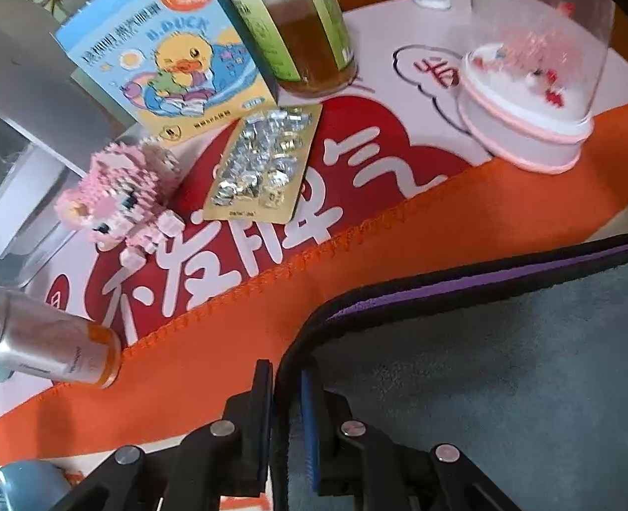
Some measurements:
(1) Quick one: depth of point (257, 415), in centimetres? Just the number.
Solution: 8.0
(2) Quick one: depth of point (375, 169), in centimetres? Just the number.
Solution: 19.7
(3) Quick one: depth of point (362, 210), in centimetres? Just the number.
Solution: 18.7
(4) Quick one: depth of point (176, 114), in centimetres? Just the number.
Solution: 23.5
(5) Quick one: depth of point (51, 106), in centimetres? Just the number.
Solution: 18.6
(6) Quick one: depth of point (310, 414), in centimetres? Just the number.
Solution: 8.2
